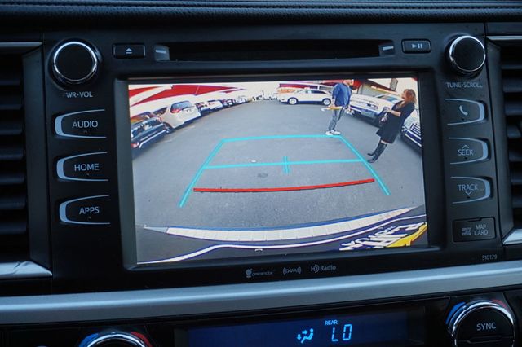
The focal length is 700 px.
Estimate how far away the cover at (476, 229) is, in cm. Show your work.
Edges: (453, 231), (495, 228)
True size: about 2.6 cm
Apparent size = sqrt((495 - 453)^2 + (231 - 228)^2) = 42 px
Depth = focal length * true size / apparent size = 700 * 2.6 / 42 = 43.3 cm
